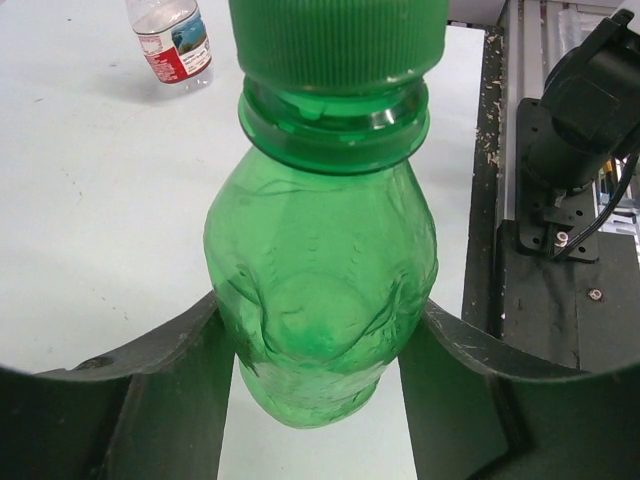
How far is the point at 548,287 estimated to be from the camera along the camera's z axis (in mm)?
341

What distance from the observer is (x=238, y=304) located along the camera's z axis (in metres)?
0.09

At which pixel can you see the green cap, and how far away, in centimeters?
(335,40), 5.2 centimeters

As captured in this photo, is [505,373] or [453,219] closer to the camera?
[505,373]

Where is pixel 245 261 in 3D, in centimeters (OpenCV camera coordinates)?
(-1.8, 0.4, 8.8)

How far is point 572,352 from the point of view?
0.31m

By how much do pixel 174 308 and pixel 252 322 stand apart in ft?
0.91

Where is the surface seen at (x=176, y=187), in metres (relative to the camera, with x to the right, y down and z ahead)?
(-0.154, -0.058, 0.407)

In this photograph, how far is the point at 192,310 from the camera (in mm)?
113

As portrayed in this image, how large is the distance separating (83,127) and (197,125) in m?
0.14

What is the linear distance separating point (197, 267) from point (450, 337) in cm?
30.8

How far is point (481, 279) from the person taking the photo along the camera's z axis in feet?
1.17

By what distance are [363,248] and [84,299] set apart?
35.4cm

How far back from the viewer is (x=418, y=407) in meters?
0.11

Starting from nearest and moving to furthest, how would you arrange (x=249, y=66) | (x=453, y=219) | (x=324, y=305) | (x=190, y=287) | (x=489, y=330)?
(x=249, y=66) < (x=324, y=305) < (x=489, y=330) < (x=190, y=287) < (x=453, y=219)

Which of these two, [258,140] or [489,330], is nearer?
[258,140]

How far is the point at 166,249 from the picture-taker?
0.37 meters

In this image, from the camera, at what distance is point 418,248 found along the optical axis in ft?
0.30
